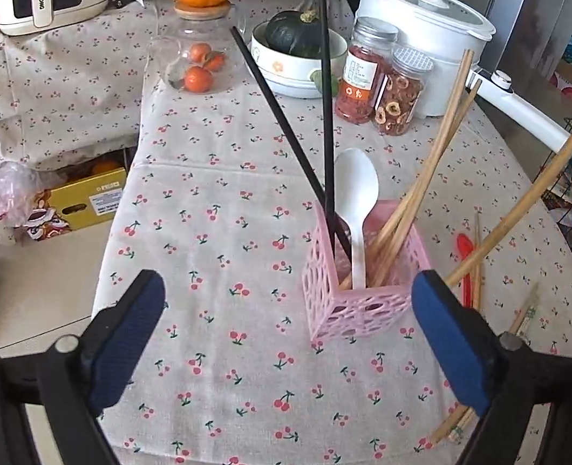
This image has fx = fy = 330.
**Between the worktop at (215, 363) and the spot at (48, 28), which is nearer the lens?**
worktop at (215, 363)

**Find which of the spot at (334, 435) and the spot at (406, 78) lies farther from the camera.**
spot at (406, 78)

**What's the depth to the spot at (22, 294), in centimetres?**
52.4

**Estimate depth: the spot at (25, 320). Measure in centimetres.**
49.8

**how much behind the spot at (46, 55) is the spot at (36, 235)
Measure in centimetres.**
19.2

